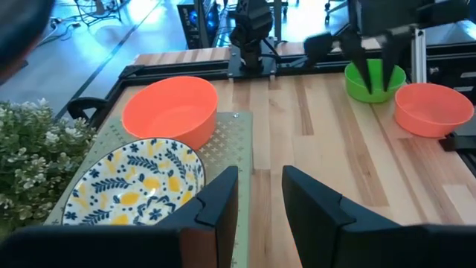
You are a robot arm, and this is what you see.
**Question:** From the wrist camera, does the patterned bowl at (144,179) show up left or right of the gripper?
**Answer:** left

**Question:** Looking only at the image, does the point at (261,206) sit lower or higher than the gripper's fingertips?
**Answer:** lower

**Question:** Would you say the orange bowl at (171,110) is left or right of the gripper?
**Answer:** left

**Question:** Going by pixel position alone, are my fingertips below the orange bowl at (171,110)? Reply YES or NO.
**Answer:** YES

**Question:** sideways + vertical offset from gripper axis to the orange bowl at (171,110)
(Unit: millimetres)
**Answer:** 112 left; 30 down

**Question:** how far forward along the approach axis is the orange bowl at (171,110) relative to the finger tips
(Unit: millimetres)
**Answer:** 250

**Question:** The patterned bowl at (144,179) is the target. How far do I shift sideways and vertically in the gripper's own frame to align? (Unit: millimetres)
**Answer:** 110 left; 74 down

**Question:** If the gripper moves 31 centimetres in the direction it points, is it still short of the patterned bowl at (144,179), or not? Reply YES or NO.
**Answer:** NO

